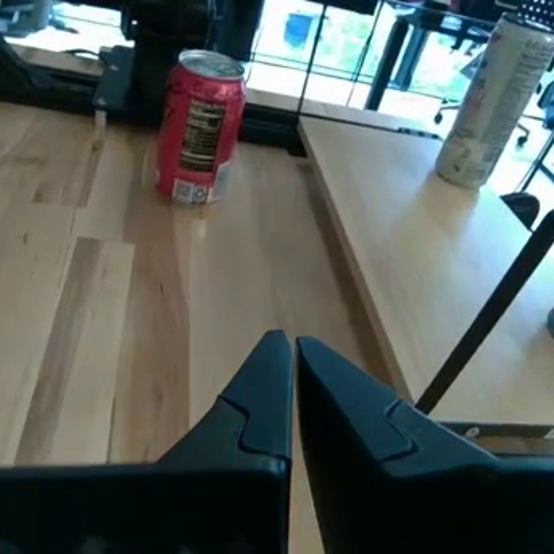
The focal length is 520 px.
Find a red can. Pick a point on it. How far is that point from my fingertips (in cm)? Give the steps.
Where the fingertips would meet: at (305, 354), depth ~ 10.9 cm
Red can: at (206, 76), depth ~ 40.0 cm
Forward = object depth - fingertip depth = 40.0 - 10.9 = 29.1 cm
Right of the fingertips ~ -4.7 cm
Down from the fingertips ~ -16.3 cm
Total distance = sqrt(forward**2 + right**2 + down**2) = sqrt(29.1**2 + (-4.7)**2 + (-16.3)**2) = 33.7 cm
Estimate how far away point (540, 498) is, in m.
0.04
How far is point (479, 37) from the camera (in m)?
2.12
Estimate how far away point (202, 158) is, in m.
0.43
